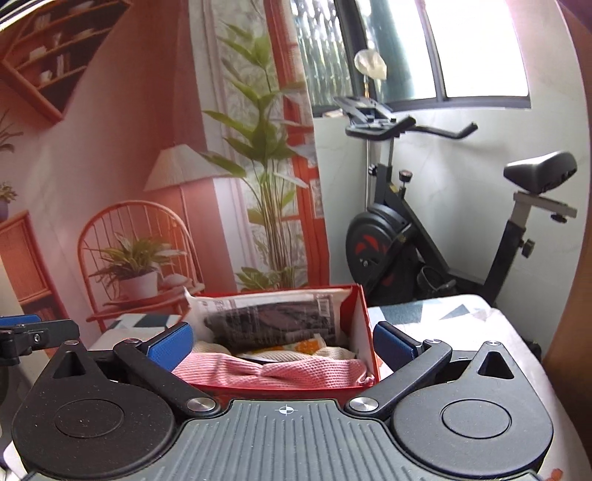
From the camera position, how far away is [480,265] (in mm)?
958

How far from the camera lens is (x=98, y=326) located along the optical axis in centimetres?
83.7

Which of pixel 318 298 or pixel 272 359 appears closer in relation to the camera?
pixel 272 359

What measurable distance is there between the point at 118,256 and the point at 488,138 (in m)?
1.404

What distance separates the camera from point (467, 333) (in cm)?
45.4

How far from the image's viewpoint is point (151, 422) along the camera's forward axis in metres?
0.048

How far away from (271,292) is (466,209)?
995 mm

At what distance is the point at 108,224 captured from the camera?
0.763m

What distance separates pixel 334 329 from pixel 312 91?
151.4cm

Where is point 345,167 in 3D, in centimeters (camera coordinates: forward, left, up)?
(140.1, -33.6, 48.7)

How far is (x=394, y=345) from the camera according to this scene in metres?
0.109

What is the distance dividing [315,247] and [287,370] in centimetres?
77.4

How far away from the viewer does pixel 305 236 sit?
1049 mm

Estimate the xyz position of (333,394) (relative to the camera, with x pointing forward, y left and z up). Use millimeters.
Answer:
(268, -55, -146)

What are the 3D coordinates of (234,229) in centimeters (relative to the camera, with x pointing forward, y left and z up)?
(94.0, 16.6, 10.0)

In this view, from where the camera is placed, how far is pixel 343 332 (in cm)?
45.4

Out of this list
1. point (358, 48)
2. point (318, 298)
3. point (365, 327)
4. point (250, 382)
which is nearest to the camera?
point (250, 382)

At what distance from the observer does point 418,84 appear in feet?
3.643

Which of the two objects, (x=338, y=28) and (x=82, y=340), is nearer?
(x=82, y=340)

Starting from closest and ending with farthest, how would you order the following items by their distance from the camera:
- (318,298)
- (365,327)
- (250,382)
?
(250,382) < (365,327) < (318,298)

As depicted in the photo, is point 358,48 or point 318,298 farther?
point 358,48

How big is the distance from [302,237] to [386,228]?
36.6 centimetres

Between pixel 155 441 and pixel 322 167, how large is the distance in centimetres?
142.2
